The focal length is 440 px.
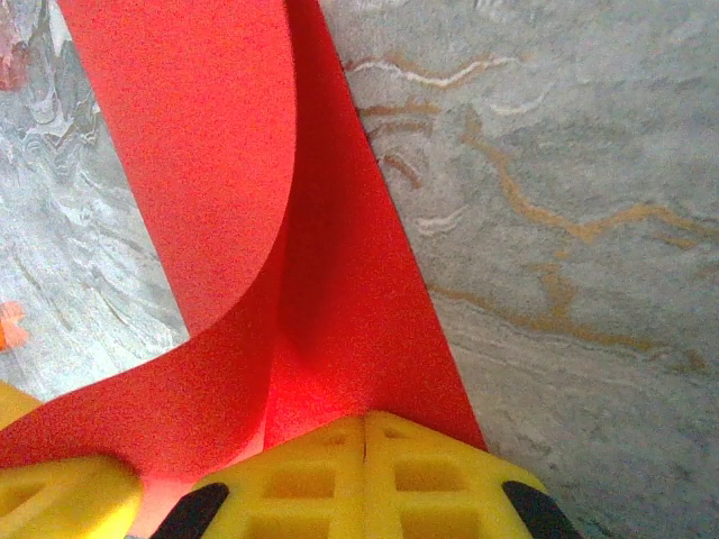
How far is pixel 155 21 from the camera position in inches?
4.32

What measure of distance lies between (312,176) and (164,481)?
2.65 inches

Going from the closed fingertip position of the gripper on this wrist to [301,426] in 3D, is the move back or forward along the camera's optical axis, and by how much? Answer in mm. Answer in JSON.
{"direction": "forward", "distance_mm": 18}

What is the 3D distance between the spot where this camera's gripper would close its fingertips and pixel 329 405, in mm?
12

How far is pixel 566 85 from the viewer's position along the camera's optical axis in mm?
54

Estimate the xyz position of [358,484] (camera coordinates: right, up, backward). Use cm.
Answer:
(0.0, -3.2, -6.4)

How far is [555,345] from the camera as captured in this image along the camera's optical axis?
0.06 metres

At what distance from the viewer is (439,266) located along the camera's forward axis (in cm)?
7.3

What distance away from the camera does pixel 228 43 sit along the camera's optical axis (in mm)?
93

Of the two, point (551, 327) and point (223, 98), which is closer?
point (551, 327)

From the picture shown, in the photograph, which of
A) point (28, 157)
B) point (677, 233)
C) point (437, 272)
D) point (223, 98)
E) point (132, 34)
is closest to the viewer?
point (677, 233)

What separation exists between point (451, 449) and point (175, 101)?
10.5cm

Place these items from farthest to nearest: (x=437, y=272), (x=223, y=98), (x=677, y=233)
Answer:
(x=223, y=98)
(x=437, y=272)
(x=677, y=233)

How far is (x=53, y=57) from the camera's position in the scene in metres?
0.17

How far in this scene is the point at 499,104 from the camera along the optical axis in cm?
6.1

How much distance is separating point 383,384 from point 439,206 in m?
0.04

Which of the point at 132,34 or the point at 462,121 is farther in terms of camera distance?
the point at 132,34

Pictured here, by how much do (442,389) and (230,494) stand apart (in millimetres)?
38

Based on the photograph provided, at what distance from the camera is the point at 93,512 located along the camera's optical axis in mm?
74

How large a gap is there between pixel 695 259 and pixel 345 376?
6.6cm

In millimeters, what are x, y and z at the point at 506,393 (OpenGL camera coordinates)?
(23, -20, -71)

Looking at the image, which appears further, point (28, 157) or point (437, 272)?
point (28, 157)

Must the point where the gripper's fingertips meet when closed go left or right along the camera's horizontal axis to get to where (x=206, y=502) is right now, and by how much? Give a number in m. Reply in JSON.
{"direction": "left", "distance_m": 0.022}

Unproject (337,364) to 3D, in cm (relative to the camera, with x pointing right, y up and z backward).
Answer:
(-0.5, -2.0, -9.5)

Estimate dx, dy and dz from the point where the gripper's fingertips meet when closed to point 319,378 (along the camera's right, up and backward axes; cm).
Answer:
(-1.1, 1.0, -0.7)

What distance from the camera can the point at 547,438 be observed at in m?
0.07

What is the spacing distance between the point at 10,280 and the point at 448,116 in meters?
0.41
